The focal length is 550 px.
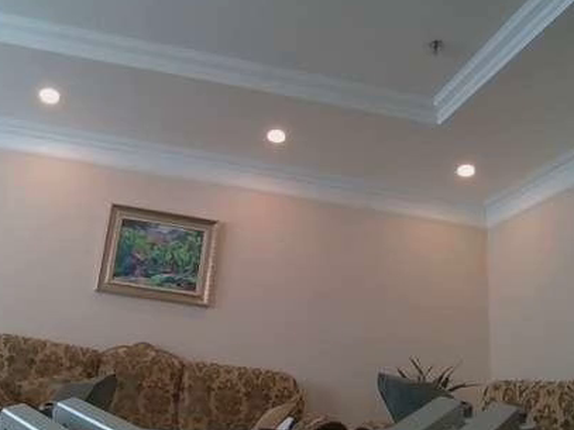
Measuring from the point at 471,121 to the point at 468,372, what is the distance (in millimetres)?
1857

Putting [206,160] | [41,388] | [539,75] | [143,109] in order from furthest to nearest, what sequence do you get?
1. [206,160]
2. [143,109]
3. [539,75]
4. [41,388]

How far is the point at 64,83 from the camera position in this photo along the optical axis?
339.3 cm

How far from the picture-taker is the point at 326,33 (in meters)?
3.065

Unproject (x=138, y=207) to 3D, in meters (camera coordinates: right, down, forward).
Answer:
(-1.070, -0.050, 3.900)

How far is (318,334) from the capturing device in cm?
396.7

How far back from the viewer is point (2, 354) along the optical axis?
10.064 ft

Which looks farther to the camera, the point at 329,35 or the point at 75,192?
the point at 75,192

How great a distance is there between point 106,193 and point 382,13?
2195mm

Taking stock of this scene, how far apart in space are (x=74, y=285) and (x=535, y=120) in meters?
3.107

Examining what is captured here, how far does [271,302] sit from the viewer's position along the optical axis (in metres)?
3.956

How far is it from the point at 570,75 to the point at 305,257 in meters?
1.983

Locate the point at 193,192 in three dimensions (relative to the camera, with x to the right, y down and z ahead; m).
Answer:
(-0.698, -0.165, 4.076)

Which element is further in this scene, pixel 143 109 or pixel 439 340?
pixel 439 340

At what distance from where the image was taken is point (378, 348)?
4.056 m

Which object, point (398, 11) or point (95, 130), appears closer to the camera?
point (398, 11)

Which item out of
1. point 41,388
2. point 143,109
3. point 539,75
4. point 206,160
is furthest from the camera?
point 206,160

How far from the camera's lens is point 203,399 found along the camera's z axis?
3.273 m

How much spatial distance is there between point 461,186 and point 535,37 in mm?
1723

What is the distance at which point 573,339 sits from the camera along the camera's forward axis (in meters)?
3.565

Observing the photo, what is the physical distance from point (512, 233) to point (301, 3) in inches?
98.80

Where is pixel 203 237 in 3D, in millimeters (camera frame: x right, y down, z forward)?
(-609, 166, 3965)

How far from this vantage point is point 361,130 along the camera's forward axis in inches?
147.44
